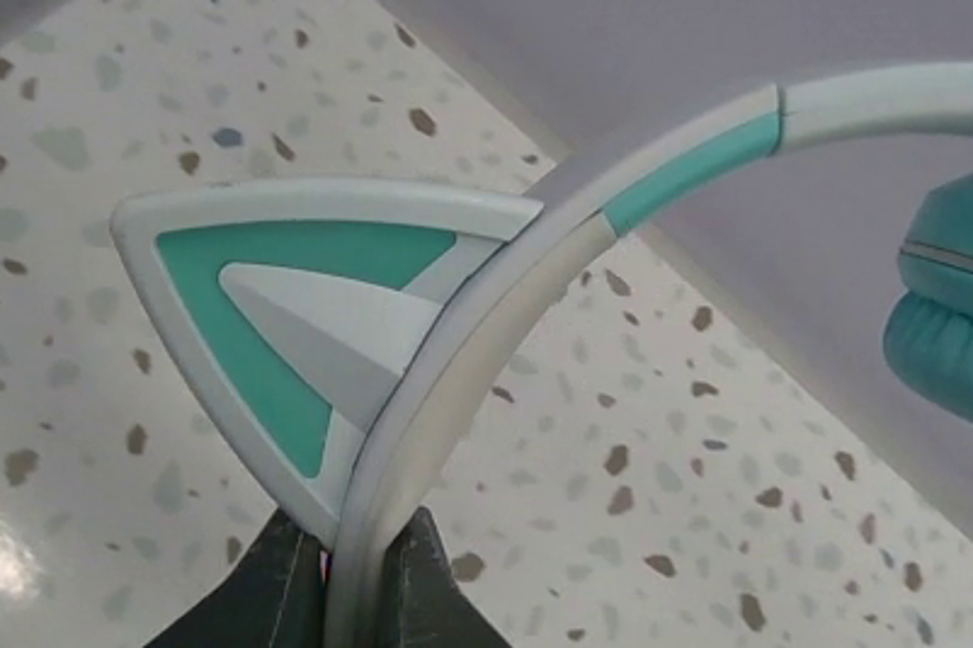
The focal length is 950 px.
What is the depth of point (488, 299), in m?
0.115
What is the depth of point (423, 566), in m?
0.115
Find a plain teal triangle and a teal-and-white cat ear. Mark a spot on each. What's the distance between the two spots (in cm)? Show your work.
Plain teal triangle: pixel (374, 253), depth ≈ 11.5 cm
Teal-and-white cat ear: pixel (292, 297), depth ≈ 11.6 cm
Offset in the image plane ≈ 1.1 cm
Depth offset = 11.6 − 11.5 = 0.1 cm
Straight-line distance = √(offset in the image plane² + depth offset²) = √(1.1² + 0.1²) = 1.1 cm
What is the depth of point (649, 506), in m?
0.520
